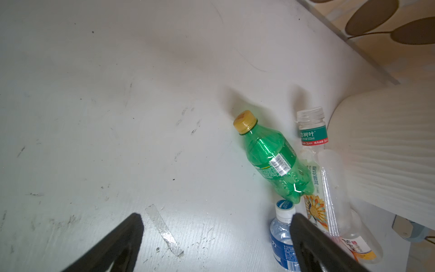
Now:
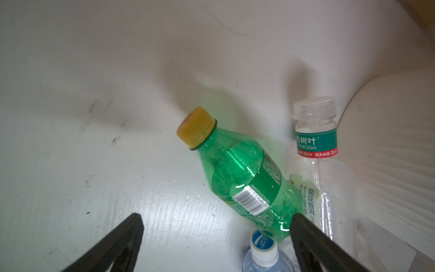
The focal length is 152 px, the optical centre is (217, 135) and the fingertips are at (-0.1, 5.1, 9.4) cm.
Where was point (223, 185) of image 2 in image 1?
[261, 156]
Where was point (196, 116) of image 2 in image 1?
[246, 114]
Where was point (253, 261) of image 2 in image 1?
[277, 220]
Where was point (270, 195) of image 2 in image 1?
[291, 162]
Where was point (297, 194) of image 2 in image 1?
[305, 171]
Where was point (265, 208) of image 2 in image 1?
[288, 171]
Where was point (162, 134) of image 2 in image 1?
[219, 129]
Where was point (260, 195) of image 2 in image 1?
[285, 160]
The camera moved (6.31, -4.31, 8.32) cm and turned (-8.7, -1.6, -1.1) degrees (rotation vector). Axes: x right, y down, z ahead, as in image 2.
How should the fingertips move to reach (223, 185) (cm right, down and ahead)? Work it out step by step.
In image 1: (261, 156)
Lens distortion: small
With the camera's turn undone = (261, 156) rotated by (8.7, 1.6, 1.1) degrees = (265, 134)
Parallax in y = 134 - 185 = -51 px
Pixels from centre = 134 - 135 = -1 px
Depth = (focal length * move down - pixels from centre * move ahead) / parallax = (152 * (-4.31) - (-1) * 8.32) / (-51) = (-655.12 - (-8.32)) / (-51) = -646.8 / (-51) = 12.7 cm
Right of the camera: about 0.6 cm
Down from the camera: about 3.9 cm
Offset = (right, down, depth) - fingertips = (0.6, 3.9, 12.7) - (-0.1, 5.1, 9.4) = (0.7, -1.2, 3.3) cm
Would closing now pinch that exact spot? no
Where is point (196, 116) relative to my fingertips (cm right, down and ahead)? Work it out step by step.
In image 1: (246, 114)
Lens distortion: small
With the camera's turn undone = (246, 114) rotated by (8.7, 1.6, 1.1) degrees = (252, 90)
Parallax in x = 252 - 196 = 56 px
Pixels from centre = 252 - 217 = 35 px
Depth = (focal length * move right - pixels from centre * move ahead) / parallax = (152 * 6.31 - 35 * 8.32) / 56 = (959.12 - 291.2) / 56 = 667.92 / 56 = 11.9 cm
Right of the camera = (x - centre x) * depth / focal length = (196 - 217) * 11.9 / 152 = -1.6 cm
Down from the camera = (y - centre y) * depth / focal length = (116 - 135) * 11.9 / 152 = -1.5 cm
Offset = (right, down, depth) - fingertips = (-1.6, -1.5, 11.9) - (-0.1, 5.1, 9.4) = (-1.5, -6.6, 2.5) cm
Would closing now pinch that exact spot? no
